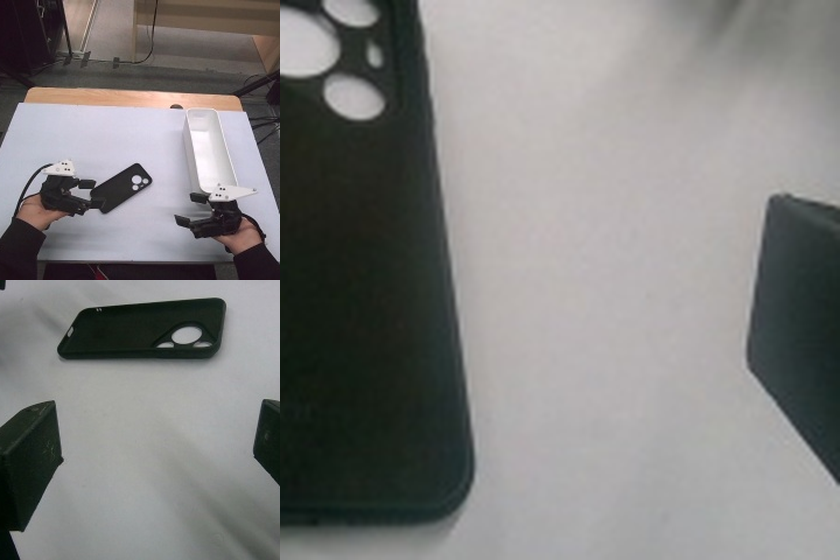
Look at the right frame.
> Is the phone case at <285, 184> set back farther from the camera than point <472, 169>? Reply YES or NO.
NO
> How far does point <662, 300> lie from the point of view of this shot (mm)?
around 226 millimeters
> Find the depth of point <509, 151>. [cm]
around 23.0 centimeters
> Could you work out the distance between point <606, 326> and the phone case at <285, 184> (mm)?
around 88 millimeters
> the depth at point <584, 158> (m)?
around 0.242 meters
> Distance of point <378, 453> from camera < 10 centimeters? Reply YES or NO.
NO
